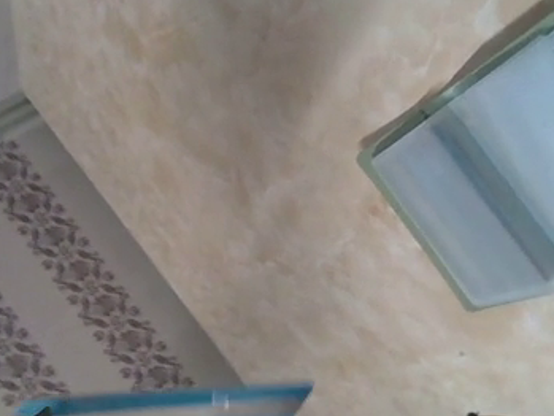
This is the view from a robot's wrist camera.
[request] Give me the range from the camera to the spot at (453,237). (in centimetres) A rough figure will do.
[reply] about 31 cm
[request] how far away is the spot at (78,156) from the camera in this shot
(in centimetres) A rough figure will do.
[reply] about 79 cm
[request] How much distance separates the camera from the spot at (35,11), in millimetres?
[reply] about 625 mm
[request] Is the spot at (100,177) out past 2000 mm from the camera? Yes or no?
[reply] no
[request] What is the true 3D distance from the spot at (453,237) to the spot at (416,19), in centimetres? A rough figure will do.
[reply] about 11 cm
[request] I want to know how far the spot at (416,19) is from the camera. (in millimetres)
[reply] about 271 mm
